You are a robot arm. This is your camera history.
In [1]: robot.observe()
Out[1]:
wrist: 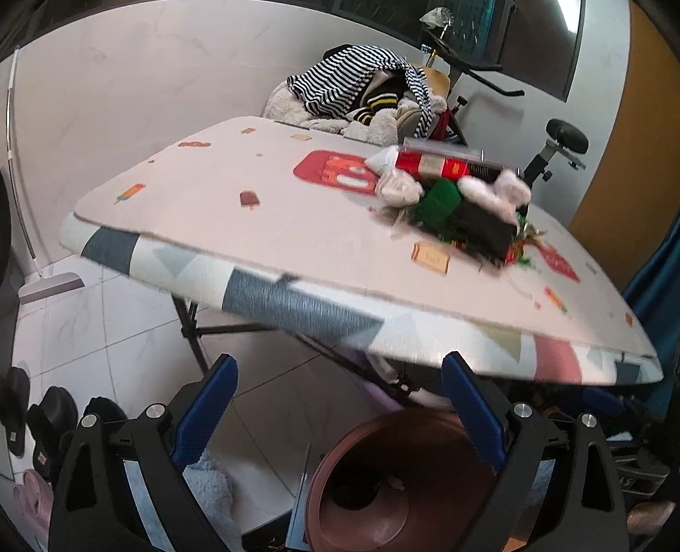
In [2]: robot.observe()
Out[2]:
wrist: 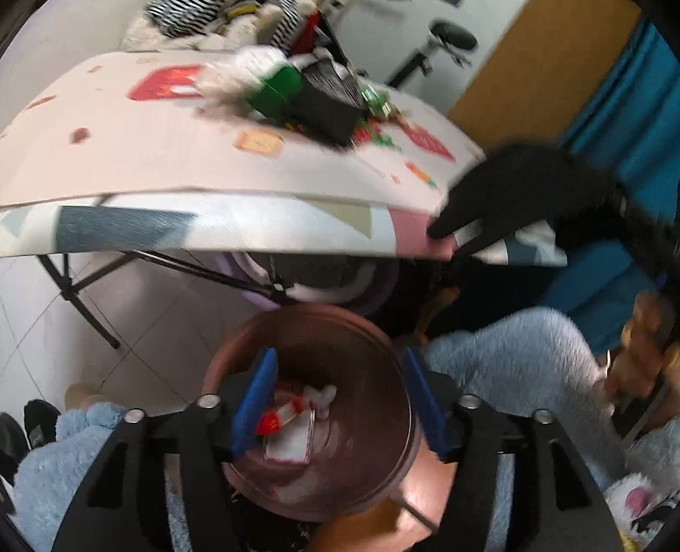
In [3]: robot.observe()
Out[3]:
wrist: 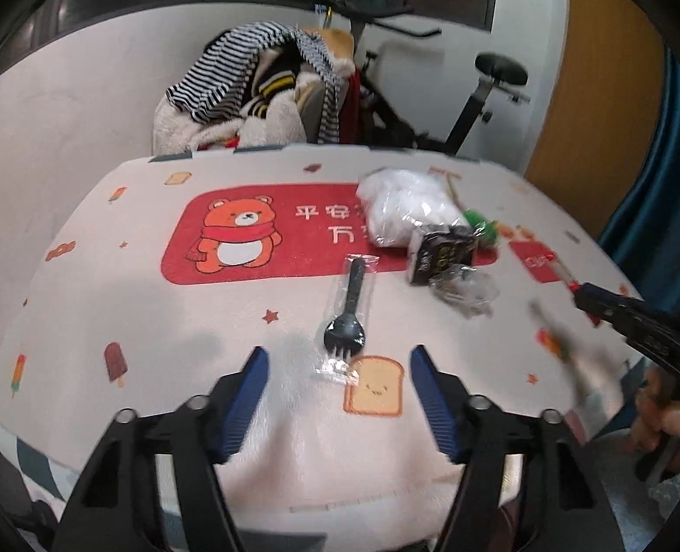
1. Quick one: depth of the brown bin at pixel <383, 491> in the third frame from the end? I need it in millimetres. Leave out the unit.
370
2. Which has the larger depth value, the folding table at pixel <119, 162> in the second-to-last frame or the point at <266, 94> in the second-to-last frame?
point at <266, 94> in the second-to-last frame
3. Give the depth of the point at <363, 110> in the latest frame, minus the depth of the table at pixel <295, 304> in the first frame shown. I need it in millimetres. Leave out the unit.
793
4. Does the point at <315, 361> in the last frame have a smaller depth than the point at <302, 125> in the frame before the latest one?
yes
